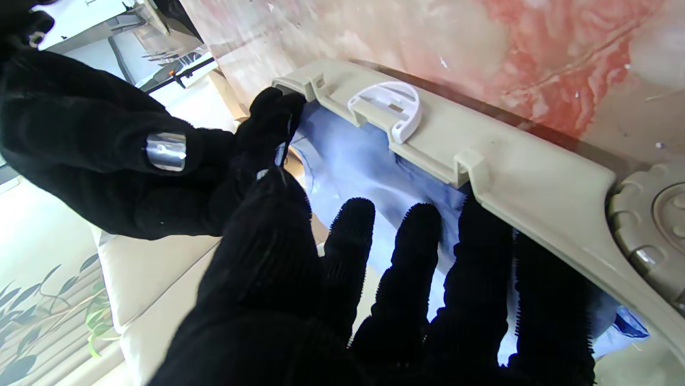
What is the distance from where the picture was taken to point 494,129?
12.4cm

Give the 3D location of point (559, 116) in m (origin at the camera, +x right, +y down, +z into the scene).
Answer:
(0.098, -0.034, 0.141)

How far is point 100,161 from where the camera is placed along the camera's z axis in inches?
4.57

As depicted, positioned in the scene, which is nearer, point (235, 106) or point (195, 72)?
point (235, 106)

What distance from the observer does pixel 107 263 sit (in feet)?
1.751

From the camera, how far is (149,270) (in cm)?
51.0

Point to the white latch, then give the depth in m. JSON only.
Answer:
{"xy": [387, 105], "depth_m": 0.140}

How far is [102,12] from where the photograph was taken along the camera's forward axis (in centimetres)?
205.8

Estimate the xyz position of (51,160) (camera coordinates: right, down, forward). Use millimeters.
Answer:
(-109, -12, 123)

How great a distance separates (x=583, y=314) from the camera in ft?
0.298

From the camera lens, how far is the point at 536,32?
129mm

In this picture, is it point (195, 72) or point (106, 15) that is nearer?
point (195, 72)

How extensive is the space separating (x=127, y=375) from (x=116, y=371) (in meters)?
0.018

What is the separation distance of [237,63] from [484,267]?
0.571m

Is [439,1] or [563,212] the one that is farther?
[439,1]

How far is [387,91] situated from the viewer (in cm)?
14.3

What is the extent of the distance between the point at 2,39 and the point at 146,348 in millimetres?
389

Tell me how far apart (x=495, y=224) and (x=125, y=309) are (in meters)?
0.529
